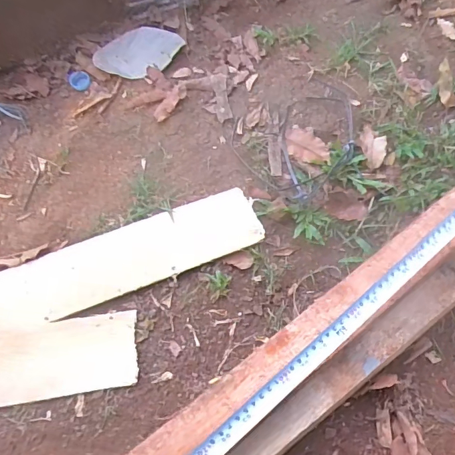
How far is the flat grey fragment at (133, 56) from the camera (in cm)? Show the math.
Edge pixels: (100, 69), (180, 36)
Actual size: about 15.4 cm
Size in the image = sqrt((180 - 100)^2 + (69 - 36)^2) = 87 px
Focal length: about 430 px
Depth = focal length * actual size / size in the image = 430 * 15.4 / 87 = 76.1 cm
